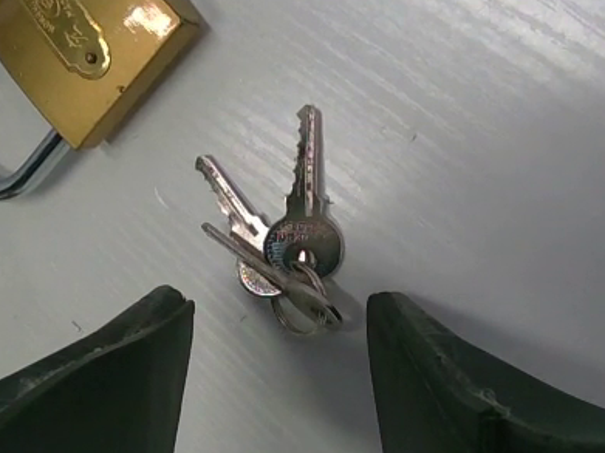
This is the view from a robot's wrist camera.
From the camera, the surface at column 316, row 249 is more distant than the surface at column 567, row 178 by 2.3 centimetres.
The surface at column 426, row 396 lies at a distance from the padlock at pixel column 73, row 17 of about 13.0 centimetres.
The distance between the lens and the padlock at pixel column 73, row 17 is 15.6 centimetres.
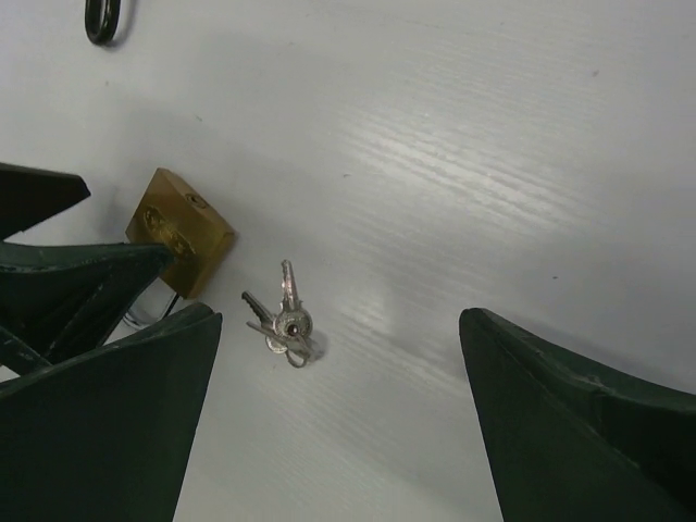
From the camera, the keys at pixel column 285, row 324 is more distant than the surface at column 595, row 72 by 6.0 centimetres.
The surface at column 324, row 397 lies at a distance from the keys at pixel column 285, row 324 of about 4.4 centimetres.
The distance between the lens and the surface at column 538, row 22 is 18.0 centimetres.
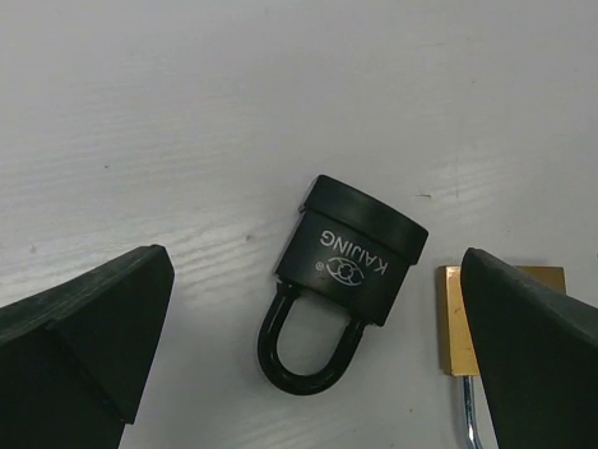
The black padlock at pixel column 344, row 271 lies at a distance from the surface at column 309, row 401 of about 6.1 centimetres.
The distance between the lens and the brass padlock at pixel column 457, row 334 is 22.9 centimetres.
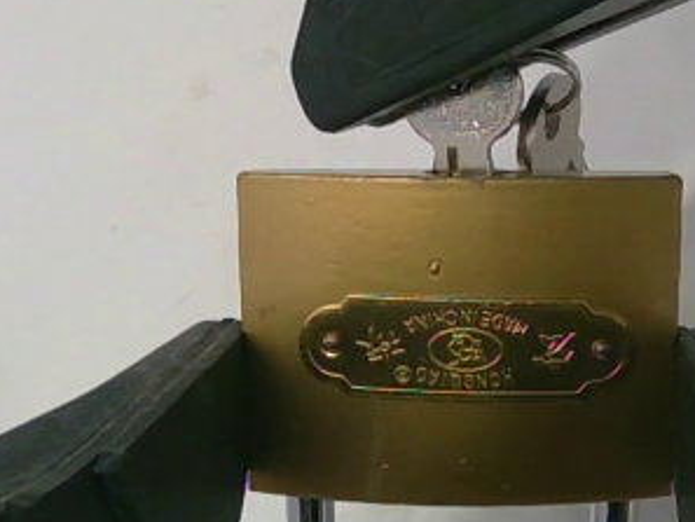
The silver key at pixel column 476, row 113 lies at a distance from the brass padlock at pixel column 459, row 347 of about 3.7 centimetres.
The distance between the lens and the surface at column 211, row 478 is 12.5 centimetres.
